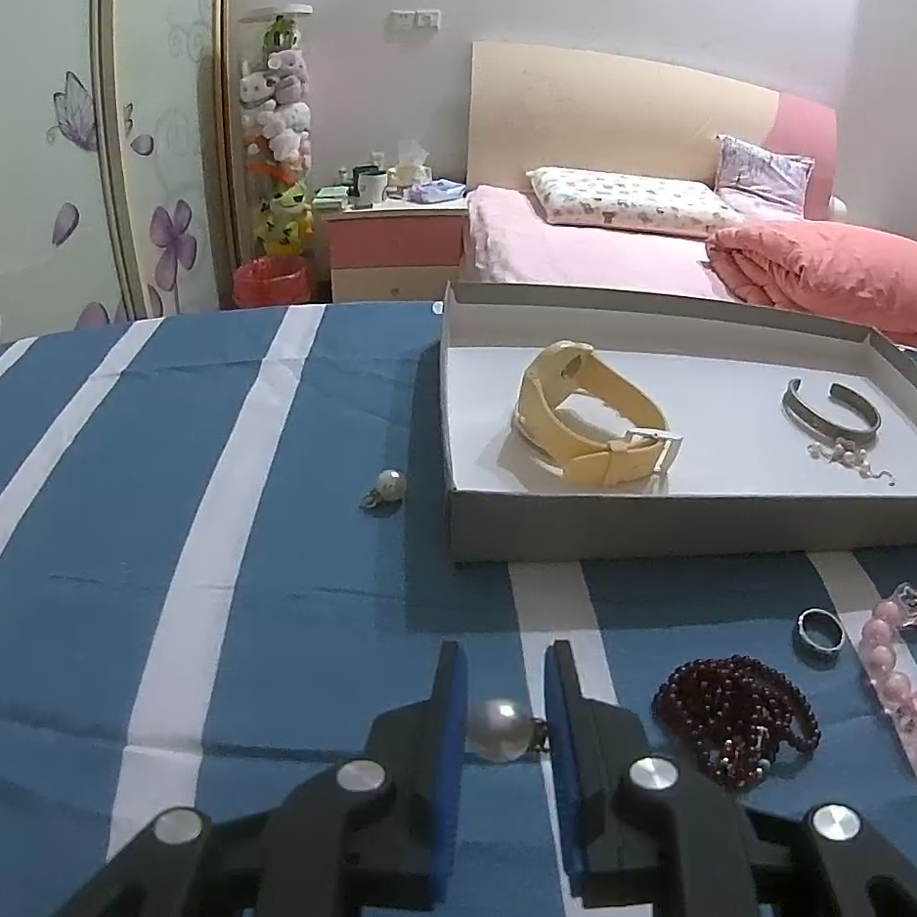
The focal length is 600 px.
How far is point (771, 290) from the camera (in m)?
1.223
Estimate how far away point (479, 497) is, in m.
0.202
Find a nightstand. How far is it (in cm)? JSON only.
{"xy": [397, 249], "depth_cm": 177.6}
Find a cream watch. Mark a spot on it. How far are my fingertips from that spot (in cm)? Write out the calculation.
Where the fingertips would meet: pixel (505, 671), depth ≈ 13.1 cm
Cream watch: pixel (565, 369), depth ≈ 28.3 cm
Forward = object depth - fingertip depth = 28.3 - 13.1 = 15.2 cm
Right of the fingertips ≈ 2.9 cm
Down from the fingertips ≈ -10.5 cm
Straight-line distance = sqrt(forward^2 + right^2 + down^2) = sqrt(15.2^2 + 2.9^2 + (-10.5)^2) = 18.7 cm
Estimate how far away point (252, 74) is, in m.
1.411
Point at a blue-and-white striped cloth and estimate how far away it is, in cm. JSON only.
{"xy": [125, 593], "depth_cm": 19.8}
